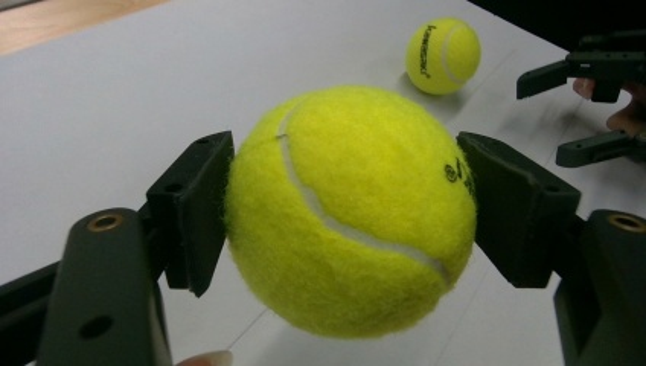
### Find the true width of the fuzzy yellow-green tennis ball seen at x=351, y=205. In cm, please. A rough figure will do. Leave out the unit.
5

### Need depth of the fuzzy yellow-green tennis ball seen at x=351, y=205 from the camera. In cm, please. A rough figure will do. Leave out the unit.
6

